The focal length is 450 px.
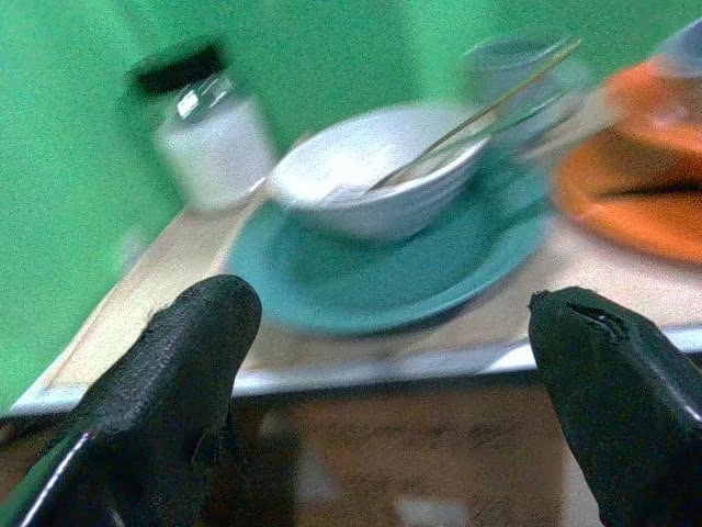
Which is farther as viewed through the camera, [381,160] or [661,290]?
[381,160]

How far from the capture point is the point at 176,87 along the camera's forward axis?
39.2 centimetres

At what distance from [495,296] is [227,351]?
8.31 inches

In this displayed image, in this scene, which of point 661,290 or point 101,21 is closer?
point 661,290

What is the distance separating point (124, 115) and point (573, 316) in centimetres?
46.6

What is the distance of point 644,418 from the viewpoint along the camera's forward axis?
6.5 cm

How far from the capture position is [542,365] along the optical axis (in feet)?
0.31

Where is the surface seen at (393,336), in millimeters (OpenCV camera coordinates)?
(24, 45, 272)

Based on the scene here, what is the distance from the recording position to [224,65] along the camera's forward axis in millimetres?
412

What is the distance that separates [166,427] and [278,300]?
23.8 centimetres

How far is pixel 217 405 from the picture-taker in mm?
78

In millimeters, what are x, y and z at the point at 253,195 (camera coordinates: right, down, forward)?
(-103, -68, 462)

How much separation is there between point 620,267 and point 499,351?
3.41 inches

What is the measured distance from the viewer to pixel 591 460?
0.250 feet

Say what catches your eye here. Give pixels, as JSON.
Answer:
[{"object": "thin utensil", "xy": [509, 94]}]

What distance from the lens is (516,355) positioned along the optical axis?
23.8 centimetres

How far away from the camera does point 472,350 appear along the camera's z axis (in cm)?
24.8

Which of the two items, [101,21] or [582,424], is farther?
[101,21]
